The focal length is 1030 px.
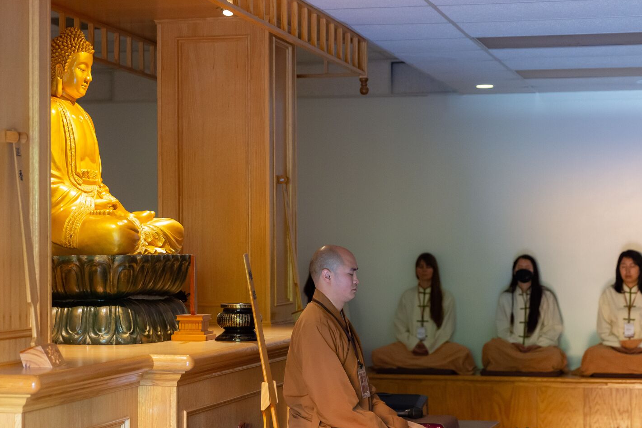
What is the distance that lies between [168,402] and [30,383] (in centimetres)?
84

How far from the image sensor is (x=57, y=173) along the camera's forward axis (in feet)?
13.9

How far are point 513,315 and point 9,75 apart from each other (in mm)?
5589

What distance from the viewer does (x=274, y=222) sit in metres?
5.06

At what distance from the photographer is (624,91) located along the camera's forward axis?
7830 millimetres

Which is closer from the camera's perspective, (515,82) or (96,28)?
(96,28)

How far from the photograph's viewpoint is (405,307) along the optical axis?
804cm

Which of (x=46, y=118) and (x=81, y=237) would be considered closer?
(x=46, y=118)

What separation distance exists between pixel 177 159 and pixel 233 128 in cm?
33

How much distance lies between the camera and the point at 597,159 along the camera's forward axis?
26.1ft

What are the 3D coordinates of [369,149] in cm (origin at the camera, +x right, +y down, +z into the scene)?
(39, -52, 830)

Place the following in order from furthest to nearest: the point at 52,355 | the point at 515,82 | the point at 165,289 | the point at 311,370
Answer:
the point at 515,82
the point at 165,289
the point at 311,370
the point at 52,355

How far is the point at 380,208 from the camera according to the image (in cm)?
830

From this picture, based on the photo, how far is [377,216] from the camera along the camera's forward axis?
27.3 feet

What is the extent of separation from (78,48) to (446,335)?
440 centimetres

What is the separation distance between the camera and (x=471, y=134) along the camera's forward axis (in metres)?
8.17

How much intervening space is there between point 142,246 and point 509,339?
4299mm

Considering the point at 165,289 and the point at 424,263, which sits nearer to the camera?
the point at 165,289

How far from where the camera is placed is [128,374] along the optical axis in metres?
3.37

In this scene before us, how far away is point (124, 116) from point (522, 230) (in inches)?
132

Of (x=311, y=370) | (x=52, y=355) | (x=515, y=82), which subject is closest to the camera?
(x=52, y=355)

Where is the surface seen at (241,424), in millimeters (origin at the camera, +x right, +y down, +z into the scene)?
(-289, 764, 3760)

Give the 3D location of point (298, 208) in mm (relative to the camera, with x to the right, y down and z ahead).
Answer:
(-183, -49, 8587)
